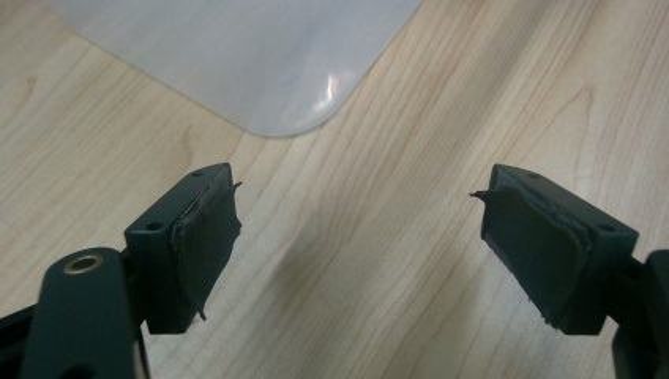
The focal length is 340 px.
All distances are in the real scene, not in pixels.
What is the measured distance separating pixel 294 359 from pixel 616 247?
9.0 cm

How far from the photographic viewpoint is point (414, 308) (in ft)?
0.364

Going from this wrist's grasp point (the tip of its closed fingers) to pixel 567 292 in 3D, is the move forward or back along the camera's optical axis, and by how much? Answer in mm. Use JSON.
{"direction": "back", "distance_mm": 43}

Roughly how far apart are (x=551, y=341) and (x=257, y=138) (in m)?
0.125

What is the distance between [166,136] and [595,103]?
17.6 cm

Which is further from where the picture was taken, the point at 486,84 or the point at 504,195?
the point at 486,84

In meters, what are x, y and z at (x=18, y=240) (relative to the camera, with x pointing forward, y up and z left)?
(0.135, -0.020, 0.125)

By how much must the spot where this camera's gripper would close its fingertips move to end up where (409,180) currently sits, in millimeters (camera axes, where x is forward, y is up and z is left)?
(17, 5, -18)

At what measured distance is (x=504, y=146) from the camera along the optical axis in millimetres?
130

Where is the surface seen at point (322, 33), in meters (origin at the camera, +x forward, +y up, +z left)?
(0.161, 0.074, 0.006)

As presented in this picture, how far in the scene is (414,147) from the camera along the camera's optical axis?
0.438 ft

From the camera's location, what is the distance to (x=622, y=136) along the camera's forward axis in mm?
126

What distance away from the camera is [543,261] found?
0.076m

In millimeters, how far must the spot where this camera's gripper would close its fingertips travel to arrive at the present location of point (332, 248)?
24

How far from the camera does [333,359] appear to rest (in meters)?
0.107

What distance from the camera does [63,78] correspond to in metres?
0.168

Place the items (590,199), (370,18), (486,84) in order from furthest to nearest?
(370,18), (486,84), (590,199)

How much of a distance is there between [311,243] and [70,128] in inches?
4.96

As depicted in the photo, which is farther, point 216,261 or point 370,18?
point 370,18

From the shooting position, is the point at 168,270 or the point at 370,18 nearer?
the point at 168,270

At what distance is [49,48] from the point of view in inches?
7.00

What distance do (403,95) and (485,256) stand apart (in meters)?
0.071

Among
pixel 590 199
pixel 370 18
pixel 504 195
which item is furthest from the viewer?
pixel 370 18

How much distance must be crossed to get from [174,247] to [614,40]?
184mm

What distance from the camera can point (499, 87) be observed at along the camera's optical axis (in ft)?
0.459

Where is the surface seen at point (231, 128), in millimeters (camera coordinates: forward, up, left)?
(146, 26, 44)

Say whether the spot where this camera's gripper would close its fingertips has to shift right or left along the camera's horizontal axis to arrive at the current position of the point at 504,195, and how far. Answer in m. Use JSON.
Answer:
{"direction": "right", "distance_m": 0.035}
